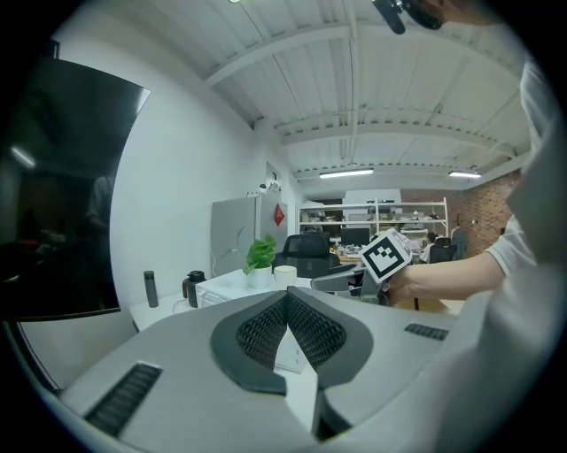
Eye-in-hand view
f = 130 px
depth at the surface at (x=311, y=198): 439.1 cm.
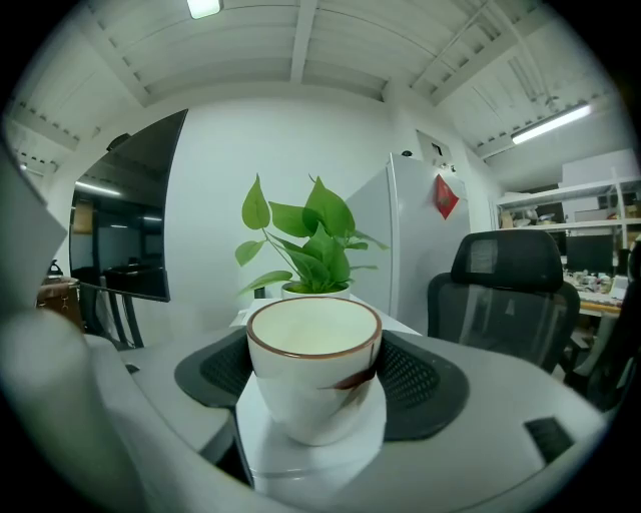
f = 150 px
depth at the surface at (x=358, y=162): 102.0 cm.
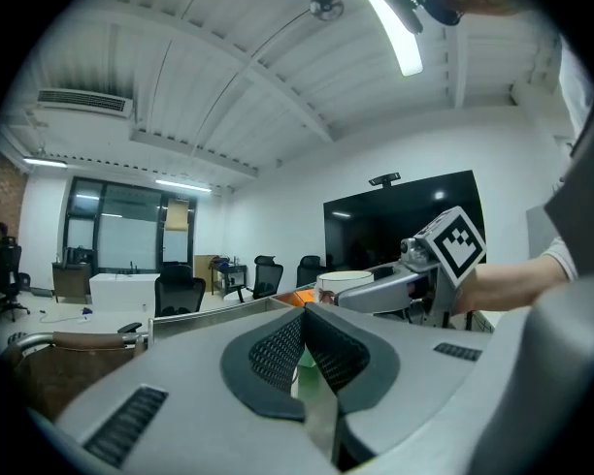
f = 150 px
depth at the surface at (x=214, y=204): 358.8 cm.
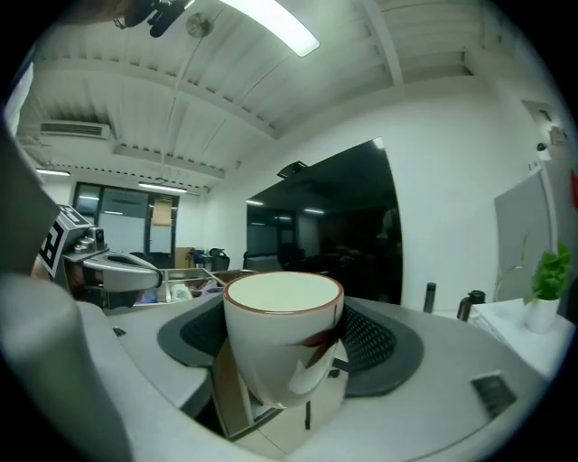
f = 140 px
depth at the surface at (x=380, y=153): 44.6 cm.
